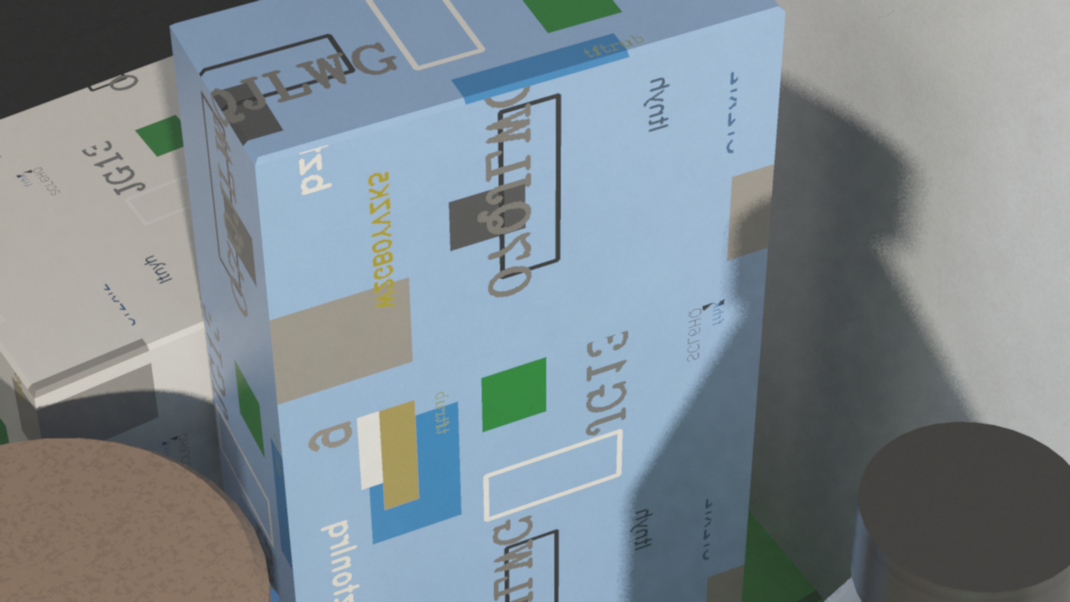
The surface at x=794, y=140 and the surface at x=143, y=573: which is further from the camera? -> the surface at x=794, y=140
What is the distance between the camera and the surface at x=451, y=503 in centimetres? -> about 46.4 cm
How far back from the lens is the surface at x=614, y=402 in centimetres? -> about 46.6 cm
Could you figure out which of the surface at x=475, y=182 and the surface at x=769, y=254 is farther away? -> the surface at x=769, y=254
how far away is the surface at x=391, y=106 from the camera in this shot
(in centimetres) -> about 40.6 cm
